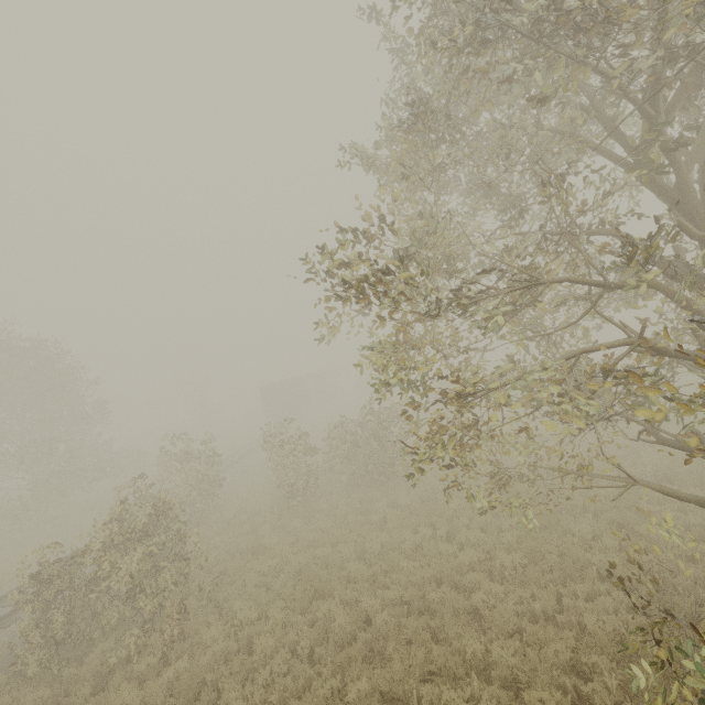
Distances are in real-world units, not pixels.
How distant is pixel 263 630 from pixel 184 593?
13.2 ft

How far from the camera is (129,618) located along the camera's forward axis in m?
10.8

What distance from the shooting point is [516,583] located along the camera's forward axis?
912 centimetres

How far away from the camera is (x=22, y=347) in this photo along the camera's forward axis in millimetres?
20375

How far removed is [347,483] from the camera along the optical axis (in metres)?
17.5

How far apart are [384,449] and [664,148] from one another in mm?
14942

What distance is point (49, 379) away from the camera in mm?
21109

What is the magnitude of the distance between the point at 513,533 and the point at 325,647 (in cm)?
611

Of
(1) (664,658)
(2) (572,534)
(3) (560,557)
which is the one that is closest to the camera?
(1) (664,658)

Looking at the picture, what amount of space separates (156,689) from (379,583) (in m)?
5.59

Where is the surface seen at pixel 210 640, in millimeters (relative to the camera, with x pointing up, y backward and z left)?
(-7304, -8938, 3589)

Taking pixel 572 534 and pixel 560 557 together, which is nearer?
pixel 560 557

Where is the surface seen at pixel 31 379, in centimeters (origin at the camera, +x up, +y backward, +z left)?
(-166, -2162, 1970)

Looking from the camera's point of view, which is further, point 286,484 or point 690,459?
point 286,484

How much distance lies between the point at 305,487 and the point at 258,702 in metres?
10.3

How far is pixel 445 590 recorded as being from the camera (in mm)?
9109

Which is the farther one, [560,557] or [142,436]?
[142,436]

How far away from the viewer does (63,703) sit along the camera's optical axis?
8.27 meters

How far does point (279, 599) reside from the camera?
10297 mm

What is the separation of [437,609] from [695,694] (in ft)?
18.6

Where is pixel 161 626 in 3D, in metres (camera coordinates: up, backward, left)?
(-7.27, -9.36, 5.07)

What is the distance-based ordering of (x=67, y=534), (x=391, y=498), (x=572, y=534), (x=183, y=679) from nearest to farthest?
(x=183, y=679)
(x=572, y=534)
(x=391, y=498)
(x=67, y=534)
